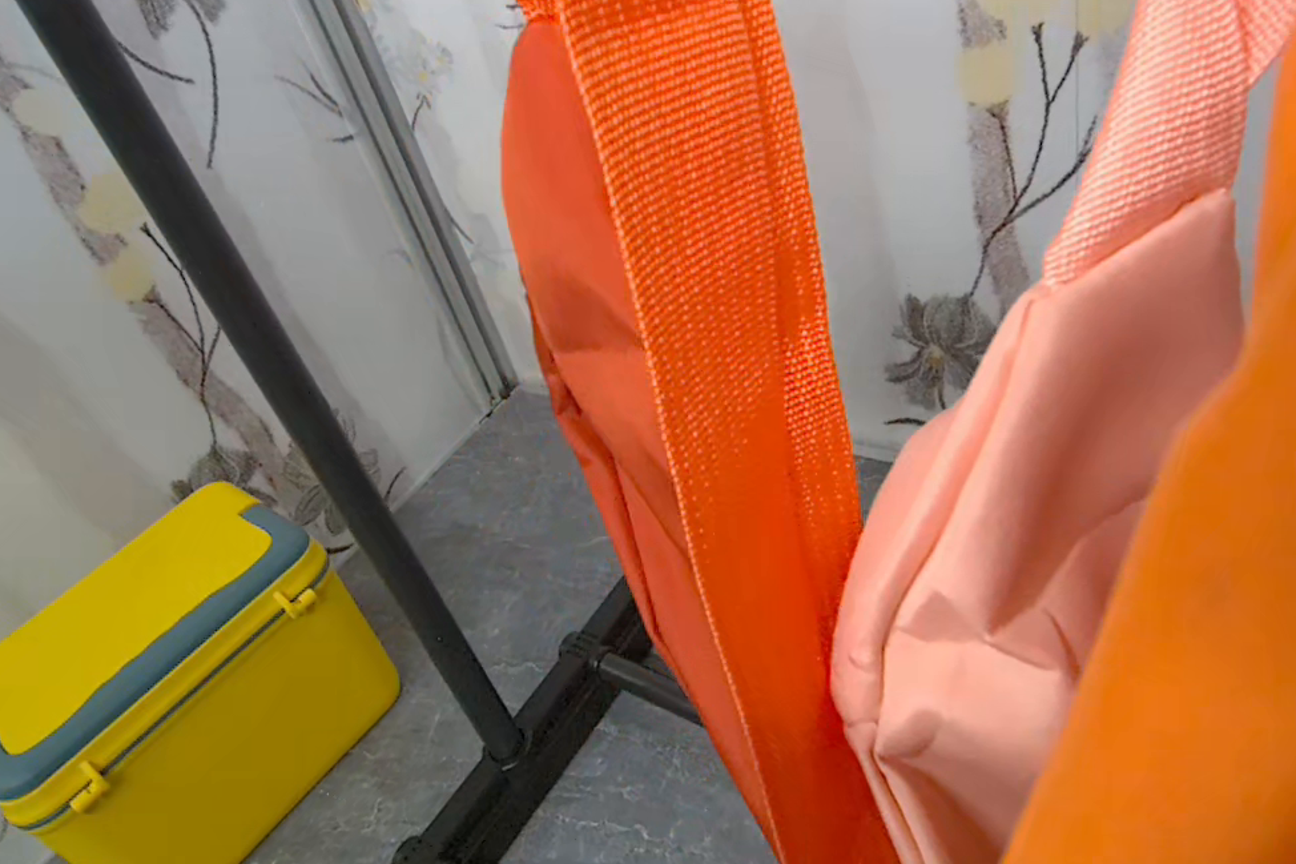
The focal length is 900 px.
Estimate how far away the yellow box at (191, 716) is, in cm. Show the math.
True span ≈ 20.4 cm
Edges: (84, 578), (275, 824)
Span in the image = √((275 - 84)² + (824 - 578)²) = 311 px
Depth = focal length · true span / span in the image = 900 · 20.4 / 311 = 59.0 cm
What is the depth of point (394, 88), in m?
0.841
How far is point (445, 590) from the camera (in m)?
0.758
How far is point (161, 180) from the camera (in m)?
0.347
